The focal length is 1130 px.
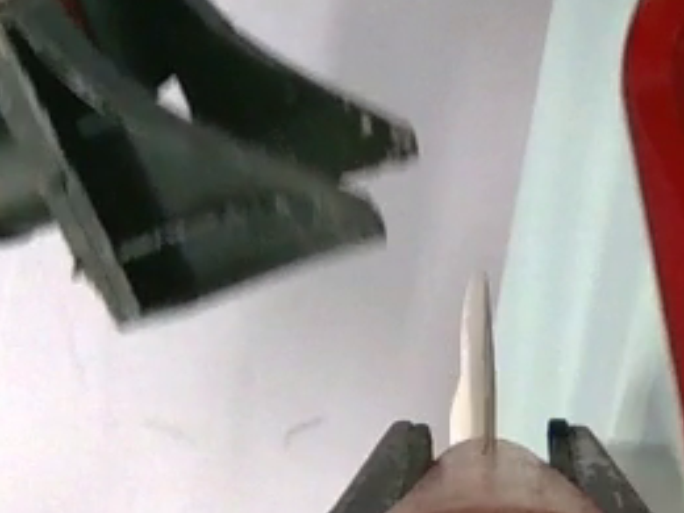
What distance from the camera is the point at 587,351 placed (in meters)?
0.539

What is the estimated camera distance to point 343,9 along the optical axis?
0.743 metres

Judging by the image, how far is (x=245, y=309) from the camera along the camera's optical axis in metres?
0.820

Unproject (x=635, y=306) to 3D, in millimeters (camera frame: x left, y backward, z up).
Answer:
(-127, -477, -22)

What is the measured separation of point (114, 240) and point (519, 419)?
0.365 metres

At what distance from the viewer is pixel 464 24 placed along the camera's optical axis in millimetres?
749

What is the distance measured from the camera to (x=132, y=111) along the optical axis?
34.3cm

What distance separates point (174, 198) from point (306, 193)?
41 mm

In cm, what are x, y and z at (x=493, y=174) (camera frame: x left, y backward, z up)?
(-10.8, -78.9, 5.7)

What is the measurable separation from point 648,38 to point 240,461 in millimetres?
528

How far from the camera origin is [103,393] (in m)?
0.837

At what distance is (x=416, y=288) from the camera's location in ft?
2.685

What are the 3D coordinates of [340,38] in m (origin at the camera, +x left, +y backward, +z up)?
(-0.002, -0.751, 0.141)

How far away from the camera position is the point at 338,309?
823mm

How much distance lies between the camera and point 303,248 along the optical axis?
356 millimetres

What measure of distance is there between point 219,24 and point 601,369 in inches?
9.19
